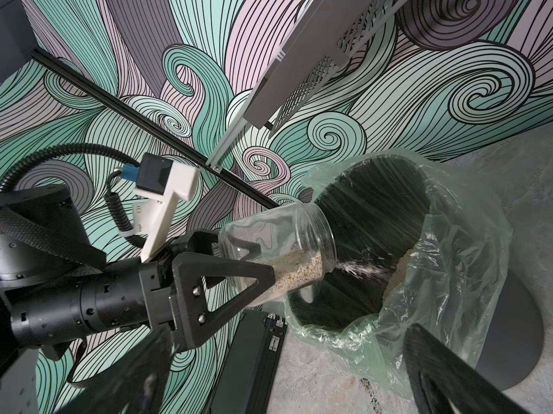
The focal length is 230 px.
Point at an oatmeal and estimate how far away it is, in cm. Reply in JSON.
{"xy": [298, 268], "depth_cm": 22.7}
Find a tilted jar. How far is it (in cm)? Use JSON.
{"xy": [278, 233], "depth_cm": 23.3}
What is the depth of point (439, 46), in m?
0.369
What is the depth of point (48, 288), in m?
0.193
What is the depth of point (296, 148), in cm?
67.4
